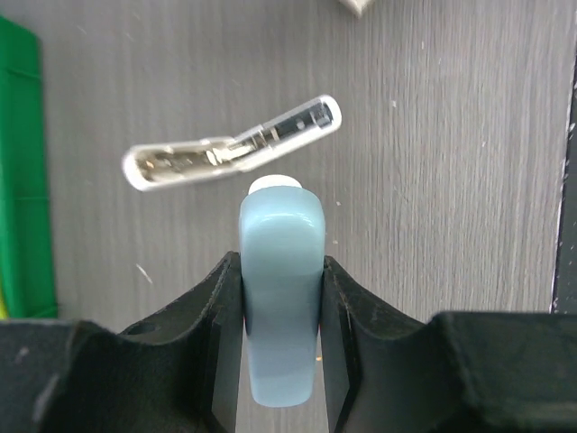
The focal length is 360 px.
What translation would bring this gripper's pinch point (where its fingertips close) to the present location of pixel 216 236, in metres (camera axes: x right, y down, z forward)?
(-0.067, 0.000, 0.194)

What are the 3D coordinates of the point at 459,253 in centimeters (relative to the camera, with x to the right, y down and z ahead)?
(14.1, 2.9, 29.2)

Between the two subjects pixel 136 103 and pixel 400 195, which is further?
pixel 136 103

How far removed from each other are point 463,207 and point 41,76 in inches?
17.24

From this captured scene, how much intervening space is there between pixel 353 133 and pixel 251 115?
0.308ft

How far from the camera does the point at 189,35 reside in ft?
1.077

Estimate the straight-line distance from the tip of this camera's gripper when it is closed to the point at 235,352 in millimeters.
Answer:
45

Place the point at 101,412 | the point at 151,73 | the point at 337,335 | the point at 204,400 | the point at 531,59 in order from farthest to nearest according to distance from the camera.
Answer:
the point at 151,73
the point at 531,59
the point at 337,335
the point at 204,400
the point at 101,412

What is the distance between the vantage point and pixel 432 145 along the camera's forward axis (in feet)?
0.946

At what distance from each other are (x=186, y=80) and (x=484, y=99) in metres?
0.261

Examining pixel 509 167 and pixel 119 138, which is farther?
pixel 119 138

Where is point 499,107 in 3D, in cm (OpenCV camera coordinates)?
(16.4, -8.6, 27.4)

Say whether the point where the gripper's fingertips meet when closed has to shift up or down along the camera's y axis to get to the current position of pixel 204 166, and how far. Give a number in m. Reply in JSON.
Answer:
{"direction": "up", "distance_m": 0.058}

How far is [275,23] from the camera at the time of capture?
1.011 ft

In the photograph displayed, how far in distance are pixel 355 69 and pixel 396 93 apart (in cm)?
3.9

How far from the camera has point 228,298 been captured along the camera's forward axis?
0.326 ft

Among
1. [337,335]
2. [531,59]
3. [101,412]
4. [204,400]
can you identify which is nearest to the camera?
[101,412]

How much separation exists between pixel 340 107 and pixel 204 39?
0.143 meters

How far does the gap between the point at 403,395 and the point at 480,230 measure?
0.272 metres

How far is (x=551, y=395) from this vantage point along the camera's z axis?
0.031 meters

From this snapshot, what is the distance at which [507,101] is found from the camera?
10.71 inches

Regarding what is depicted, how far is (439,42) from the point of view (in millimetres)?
279

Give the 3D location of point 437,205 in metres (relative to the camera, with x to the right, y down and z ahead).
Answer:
(0.123, -0.011, 0.292)

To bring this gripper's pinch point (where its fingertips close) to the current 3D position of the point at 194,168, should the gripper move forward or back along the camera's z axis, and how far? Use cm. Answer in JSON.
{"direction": "forward", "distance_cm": 11.6}

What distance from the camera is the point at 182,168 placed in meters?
0.257

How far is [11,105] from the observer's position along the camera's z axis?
0.334 m

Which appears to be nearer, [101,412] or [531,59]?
[101,412]
